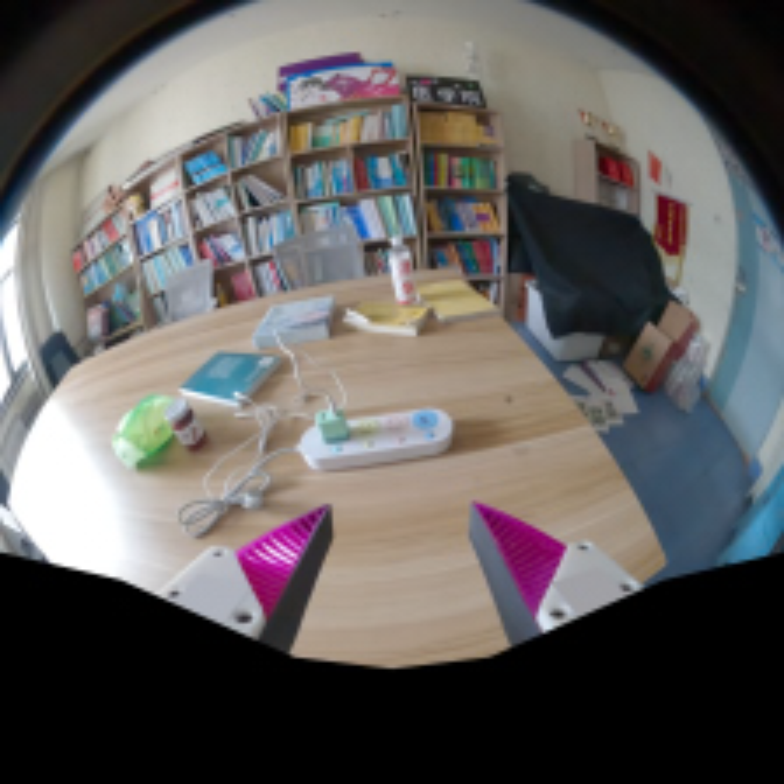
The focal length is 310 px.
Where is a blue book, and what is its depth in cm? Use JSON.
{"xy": [232, 376], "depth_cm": 64.1}
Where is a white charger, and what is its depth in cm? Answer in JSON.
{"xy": [337, 414], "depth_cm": 42.4}
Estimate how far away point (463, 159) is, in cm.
159.6
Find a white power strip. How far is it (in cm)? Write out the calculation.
Position in the image: (379, 439)
Opposite edges: (299, 450), (452, 430)
Apparent size = √((452 − 299)² + (450 − 430)²) = 154 px
Physical size ≈ 22.7 cm
Distance = focal length × physical size / apparent size = 310 × 22.7 / 154 = 45.7 cm
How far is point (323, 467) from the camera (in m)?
0.43
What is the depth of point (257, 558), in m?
0.10
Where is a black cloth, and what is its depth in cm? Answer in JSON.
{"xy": [572, 253], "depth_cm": 160.5}
